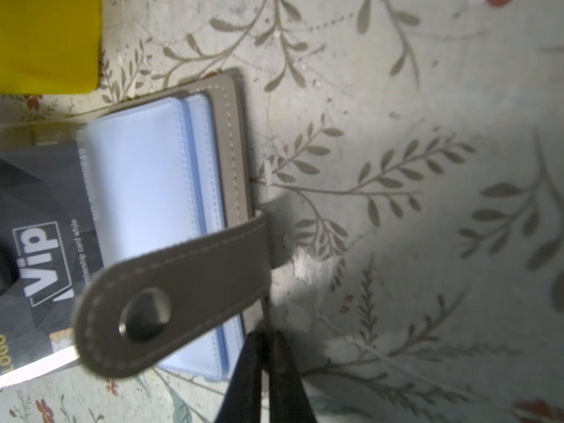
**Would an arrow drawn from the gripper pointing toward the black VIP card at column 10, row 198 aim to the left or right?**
left

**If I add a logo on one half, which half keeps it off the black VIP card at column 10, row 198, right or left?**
right

